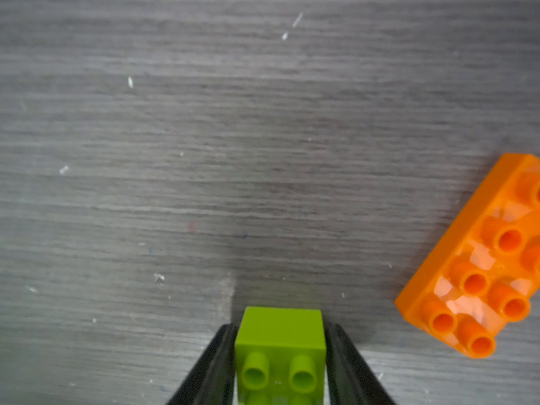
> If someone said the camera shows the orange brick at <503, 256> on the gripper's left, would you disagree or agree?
Disagree
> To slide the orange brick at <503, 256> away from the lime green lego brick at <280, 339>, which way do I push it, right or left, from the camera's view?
Right
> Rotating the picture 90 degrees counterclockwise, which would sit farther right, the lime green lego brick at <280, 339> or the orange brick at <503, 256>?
The lime green lego brick
